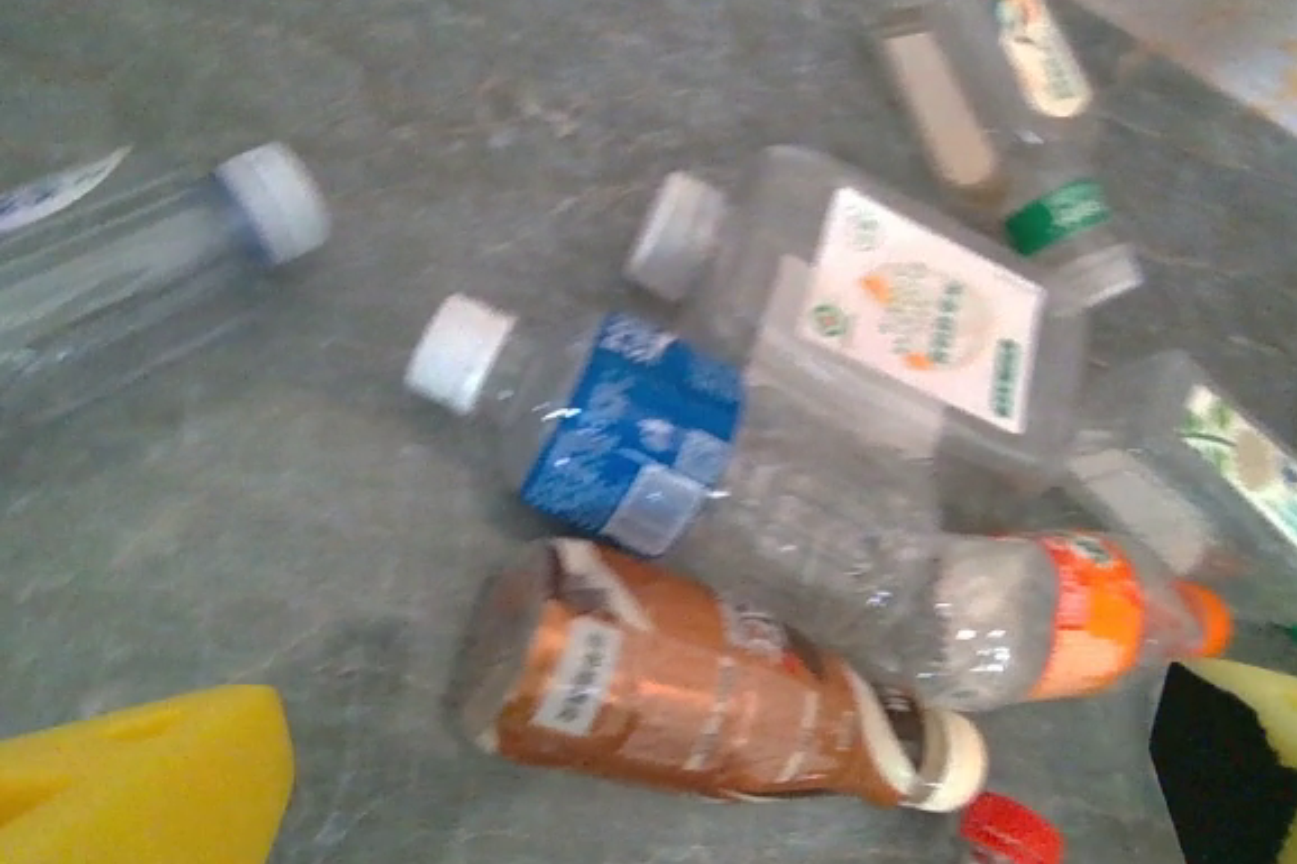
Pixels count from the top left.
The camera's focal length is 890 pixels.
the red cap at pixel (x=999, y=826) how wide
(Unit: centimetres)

Roughly 1.6 cm.

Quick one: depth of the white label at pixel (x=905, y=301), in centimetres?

About 29.9 cm from the camera.

